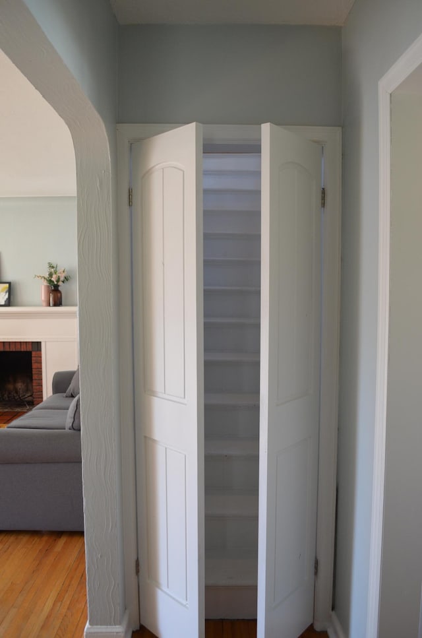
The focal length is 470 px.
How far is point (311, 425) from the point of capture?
214 centimetres

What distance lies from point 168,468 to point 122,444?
0.26m

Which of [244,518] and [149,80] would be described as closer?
[149,80]

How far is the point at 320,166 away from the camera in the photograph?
210cm

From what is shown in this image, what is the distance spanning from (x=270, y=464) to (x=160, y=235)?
3.44 ft

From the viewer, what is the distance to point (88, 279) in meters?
2.04

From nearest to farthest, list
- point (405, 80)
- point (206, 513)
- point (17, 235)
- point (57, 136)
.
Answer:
1. point (405, 80)
2. point (206, 513)
3. point (57, 136)
4. point (17, 235)

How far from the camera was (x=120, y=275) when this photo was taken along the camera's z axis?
2.14m

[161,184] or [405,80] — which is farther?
[161,184]

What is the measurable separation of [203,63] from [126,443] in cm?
173

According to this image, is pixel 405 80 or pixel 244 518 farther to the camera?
pixel 244 518

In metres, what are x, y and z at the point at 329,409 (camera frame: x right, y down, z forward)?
(0.54, 0.41, 2.17)

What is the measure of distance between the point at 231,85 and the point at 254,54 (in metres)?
0.17

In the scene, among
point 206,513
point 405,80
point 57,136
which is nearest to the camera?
point 405,80

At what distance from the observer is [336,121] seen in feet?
6.89

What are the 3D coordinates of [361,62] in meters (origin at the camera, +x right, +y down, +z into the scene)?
(0.59, -1.00, 1.84)

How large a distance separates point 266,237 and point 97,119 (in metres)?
0.79

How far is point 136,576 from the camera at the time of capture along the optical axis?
2264 millimetres

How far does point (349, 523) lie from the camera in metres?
2.05

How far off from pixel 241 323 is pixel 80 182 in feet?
3.74

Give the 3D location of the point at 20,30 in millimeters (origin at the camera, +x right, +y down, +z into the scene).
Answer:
(-484, -731, 1204)

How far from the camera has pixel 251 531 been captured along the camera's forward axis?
98.4 inches

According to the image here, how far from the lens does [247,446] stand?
2500 mm
